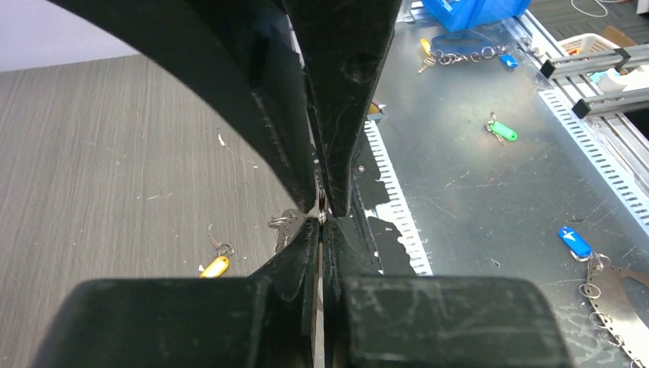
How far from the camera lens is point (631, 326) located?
42.2cm

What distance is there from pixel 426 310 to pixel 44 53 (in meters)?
0.95

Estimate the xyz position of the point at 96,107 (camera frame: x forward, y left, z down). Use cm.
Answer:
(63.9, 44.4, -15.3)

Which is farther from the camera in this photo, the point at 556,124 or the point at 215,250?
the point at 556,124

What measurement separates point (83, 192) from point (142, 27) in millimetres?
604

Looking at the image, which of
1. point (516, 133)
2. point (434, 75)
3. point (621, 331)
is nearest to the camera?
point (621, 331)

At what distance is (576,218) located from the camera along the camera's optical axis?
50.5 cm

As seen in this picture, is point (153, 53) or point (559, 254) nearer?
point (153, 53)

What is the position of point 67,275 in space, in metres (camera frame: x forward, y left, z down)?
(0.467, 0.367, 0.128)

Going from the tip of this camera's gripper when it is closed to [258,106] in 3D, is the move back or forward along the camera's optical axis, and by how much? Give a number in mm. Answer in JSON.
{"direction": "back", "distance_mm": 66}

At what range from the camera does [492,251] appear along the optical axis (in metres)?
0.48

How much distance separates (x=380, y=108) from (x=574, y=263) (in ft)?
1.29

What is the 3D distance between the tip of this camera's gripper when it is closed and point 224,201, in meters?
0.41

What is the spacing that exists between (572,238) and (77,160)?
31.98 inches

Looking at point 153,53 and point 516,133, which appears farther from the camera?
point 516,133

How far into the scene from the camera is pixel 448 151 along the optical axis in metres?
0.57

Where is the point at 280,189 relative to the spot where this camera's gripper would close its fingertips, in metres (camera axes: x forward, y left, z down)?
(0.391, 0.069, -0.012)

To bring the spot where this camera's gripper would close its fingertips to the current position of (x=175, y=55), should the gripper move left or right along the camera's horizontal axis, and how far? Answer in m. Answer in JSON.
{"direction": "left", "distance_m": 0.028}

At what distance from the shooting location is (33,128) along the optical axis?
0.61 metres

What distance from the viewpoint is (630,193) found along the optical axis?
52.7cm

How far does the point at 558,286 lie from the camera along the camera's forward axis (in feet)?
1.48

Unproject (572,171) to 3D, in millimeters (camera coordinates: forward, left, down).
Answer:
(551, -418, -25)

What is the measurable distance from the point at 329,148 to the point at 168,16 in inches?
2.10

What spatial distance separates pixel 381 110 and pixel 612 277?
433 millimetres

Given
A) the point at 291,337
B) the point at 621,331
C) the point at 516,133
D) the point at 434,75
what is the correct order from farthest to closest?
1. the point at 434,75
2. the point at 516,133
3. the point at 621,331
4. the point at 291,337

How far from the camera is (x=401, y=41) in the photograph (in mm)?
736

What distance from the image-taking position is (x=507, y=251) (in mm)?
480
